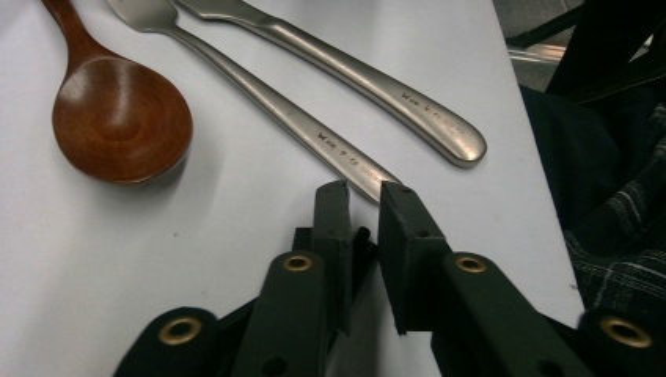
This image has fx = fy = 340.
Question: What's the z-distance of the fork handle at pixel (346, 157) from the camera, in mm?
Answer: 126 mm.

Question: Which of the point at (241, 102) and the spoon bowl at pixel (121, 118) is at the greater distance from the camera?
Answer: The point at (241, 102).

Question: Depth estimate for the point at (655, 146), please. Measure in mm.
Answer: 222 mm.

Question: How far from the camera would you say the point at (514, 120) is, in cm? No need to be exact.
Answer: 15 cm.

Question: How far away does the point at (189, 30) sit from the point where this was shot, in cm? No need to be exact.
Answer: 16 cm.

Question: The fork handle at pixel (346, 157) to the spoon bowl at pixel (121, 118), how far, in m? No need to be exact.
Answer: 0.08 m.

